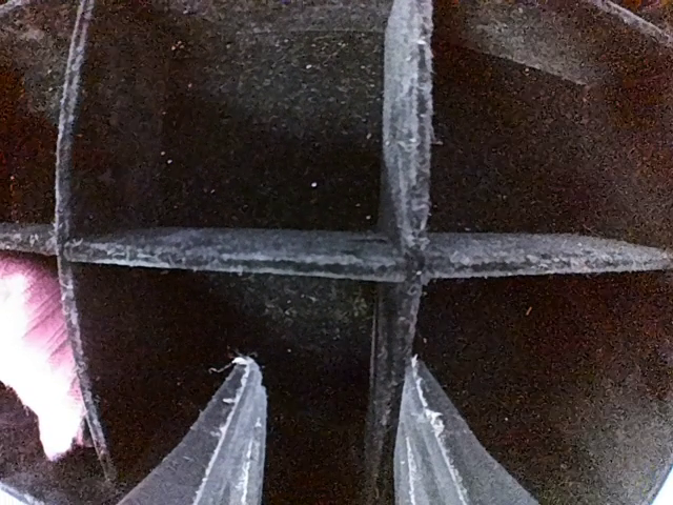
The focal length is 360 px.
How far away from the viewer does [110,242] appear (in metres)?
0.078

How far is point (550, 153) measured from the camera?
0.107m

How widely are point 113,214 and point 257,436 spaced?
0.074 m

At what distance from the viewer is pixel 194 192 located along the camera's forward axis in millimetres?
121

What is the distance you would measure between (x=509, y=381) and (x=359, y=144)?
109 mm

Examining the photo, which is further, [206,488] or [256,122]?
[256,122]

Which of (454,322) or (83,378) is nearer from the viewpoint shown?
(83,378)

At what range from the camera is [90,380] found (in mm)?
83

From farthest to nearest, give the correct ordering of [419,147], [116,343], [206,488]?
[116,343] → [419,147] → [206,488]

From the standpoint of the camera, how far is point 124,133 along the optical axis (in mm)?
96

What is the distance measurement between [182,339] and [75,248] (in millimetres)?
60

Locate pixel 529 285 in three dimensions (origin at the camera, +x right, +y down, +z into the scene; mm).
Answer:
(77, 12, 121)

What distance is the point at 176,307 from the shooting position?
0.122 metres

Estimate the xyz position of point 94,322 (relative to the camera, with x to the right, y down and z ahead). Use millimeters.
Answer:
(-65, 19, 86)

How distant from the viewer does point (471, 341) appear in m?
0.128

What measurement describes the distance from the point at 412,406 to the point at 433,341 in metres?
0.069

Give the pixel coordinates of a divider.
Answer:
[399,158]

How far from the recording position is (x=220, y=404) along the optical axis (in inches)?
2.38
